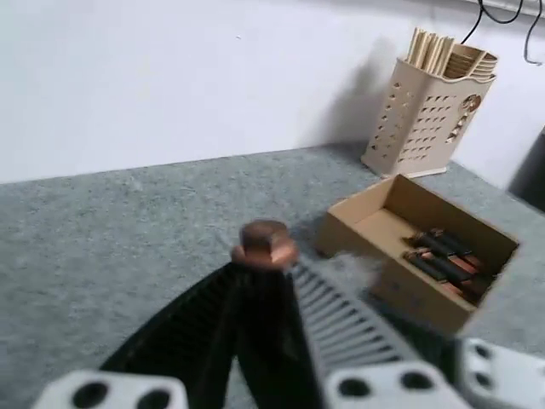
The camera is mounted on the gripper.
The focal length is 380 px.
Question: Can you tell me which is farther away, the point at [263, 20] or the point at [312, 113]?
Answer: The point at [312, 113]

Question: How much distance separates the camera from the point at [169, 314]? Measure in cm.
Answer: 9.6cm

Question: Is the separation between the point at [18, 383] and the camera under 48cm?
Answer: Yep

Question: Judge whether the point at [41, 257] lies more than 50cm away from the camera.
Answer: Nope

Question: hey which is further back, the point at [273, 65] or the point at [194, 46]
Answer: The point at [273, 65]

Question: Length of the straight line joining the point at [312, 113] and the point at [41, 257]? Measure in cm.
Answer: 38.8cm

